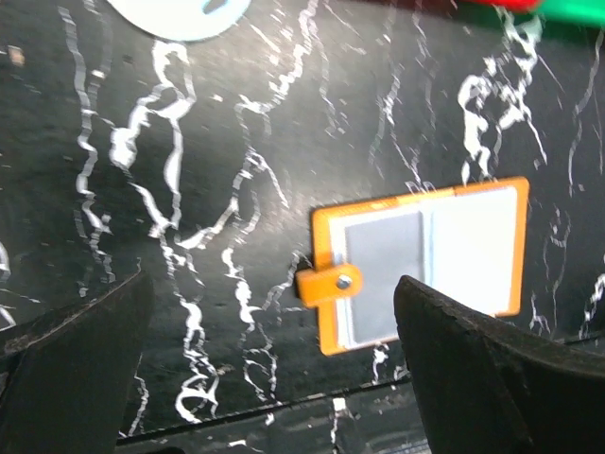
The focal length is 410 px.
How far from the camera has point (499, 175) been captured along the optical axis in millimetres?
294

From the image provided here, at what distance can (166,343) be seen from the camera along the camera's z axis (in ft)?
0.818

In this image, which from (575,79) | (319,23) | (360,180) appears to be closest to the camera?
(319,23)

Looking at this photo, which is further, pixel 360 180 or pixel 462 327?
pixel 360 180

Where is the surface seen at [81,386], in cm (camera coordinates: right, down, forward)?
(-5.2, 3.8, 9.2)

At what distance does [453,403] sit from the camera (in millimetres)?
101

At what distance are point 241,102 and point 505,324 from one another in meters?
0.177

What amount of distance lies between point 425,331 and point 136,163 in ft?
0.564

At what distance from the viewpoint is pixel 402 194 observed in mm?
273

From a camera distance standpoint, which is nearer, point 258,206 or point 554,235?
point 258,206

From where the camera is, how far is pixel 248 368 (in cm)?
27.2

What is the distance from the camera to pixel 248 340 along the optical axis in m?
0.266

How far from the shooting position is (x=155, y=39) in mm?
205

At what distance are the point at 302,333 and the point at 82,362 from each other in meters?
0.196

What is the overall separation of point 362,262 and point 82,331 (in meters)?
0.198

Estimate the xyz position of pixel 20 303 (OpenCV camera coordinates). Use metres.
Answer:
(-0.158, 0.042, 0.216)

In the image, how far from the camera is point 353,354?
0.295 meters
